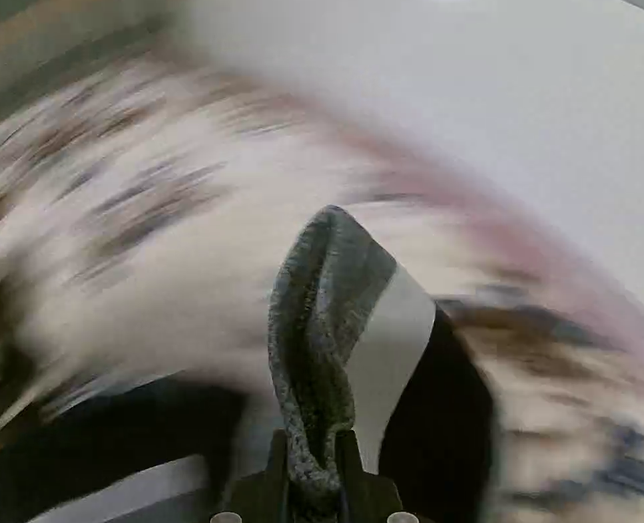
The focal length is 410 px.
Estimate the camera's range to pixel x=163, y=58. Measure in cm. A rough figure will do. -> approx. 84 centimeters
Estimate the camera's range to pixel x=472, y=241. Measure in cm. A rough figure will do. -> approx. 35 centimeters
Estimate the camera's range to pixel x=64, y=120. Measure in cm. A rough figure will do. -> approx. 66 centimeters
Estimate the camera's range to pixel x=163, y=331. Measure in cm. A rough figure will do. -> approx. 30 centimeters
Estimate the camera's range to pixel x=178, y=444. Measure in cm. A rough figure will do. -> approx. 24 centimeters
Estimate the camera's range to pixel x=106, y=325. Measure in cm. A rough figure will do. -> approx. 31 centimeters
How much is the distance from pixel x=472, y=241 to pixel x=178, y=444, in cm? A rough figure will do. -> approx. 29 centimeters
